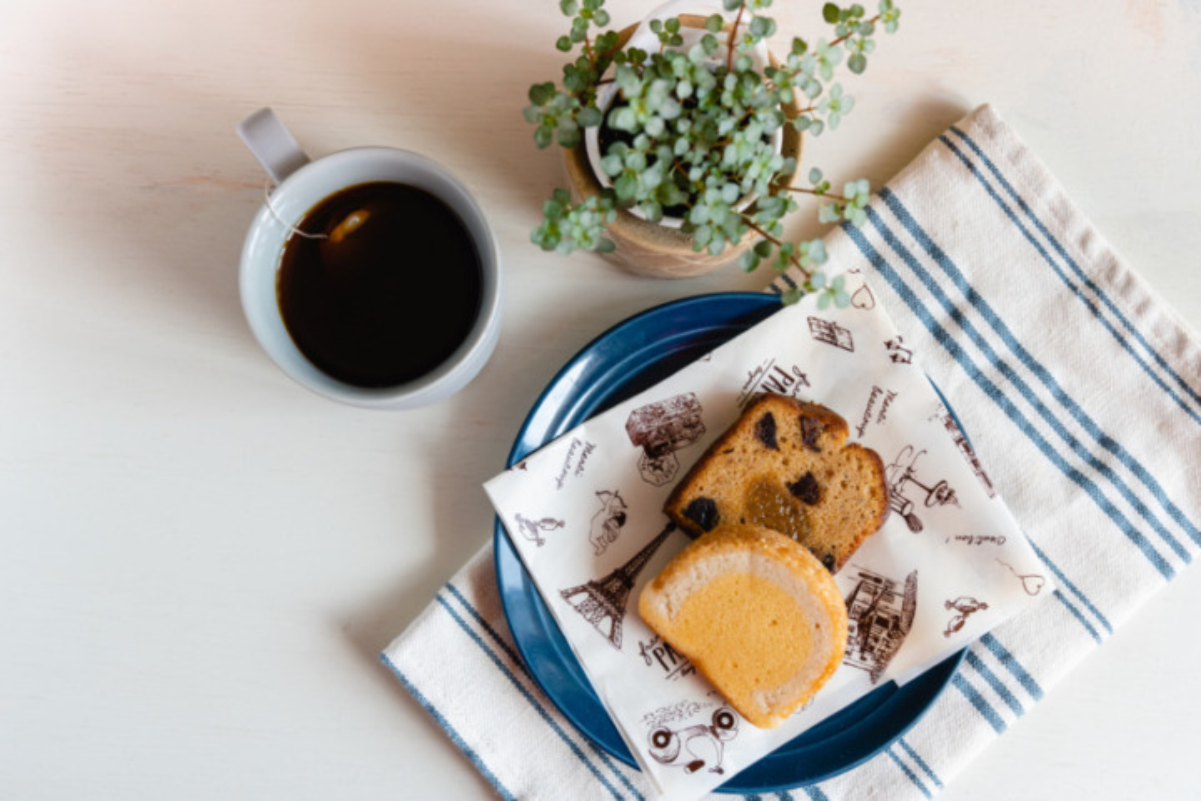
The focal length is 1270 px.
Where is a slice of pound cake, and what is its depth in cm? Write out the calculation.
Position in the image: (788, 479)
Edges: (689, 471), (886, 489)
Apparent size = sqrt((886 - 689)**2 + (489 - 471)**2) = 198 px
Real size ~ 6.7 cm
Depth = focal length * real size / apparent size = 1270 * 6.7 / 198 = 43.0 cm
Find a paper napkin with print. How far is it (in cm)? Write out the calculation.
Position in the image: (883, 579)
Edges: (542, 594), (983, 469)
Apparent size = sqrt((983 - 542)**2 + (594 - 469)**2) = 458 px
Real size ~ 15.6 cm
Depth = focal length * real size / apparent size = 1270 * 15.6 / 458 = 43.3 cm
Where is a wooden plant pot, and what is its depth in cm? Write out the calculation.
Position in the image: (664, 239)
Edges: (614, 262), (778, 62)
Apparent size = sqrt((778 - 614)**2 + (262 - 62)**2) = 259 px
Real size ~ 8.3 cm
Depth = focal length * real size / apparent size = 1270 * 8.3 / 259 = 40.7 cm
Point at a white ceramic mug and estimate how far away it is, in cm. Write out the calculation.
Position in the image: (312, 192)
Edges: (242, 122), (462, 386)
Apparent size = sqrt((462 - 242)**2 + (386 - 122)**2) = 344 px
Real size ~ 10.8 cm
Depth = focal length * real size / apparent size = 1270 * 10.8 / 344 = 39.9 cm
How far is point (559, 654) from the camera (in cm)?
43.9
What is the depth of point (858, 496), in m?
0.43
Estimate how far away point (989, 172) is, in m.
0.46
